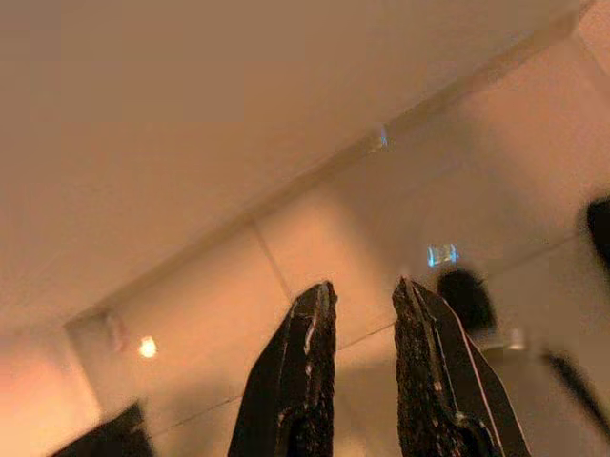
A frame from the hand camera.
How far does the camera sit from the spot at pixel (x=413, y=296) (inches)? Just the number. 3.7
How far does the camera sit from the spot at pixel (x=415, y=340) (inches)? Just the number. 3.4
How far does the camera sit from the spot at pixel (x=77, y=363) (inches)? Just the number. 31.3
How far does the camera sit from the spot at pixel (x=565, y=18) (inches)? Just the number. 23.8
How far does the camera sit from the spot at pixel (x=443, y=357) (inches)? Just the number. 3.0
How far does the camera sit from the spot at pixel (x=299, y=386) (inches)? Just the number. 2.9
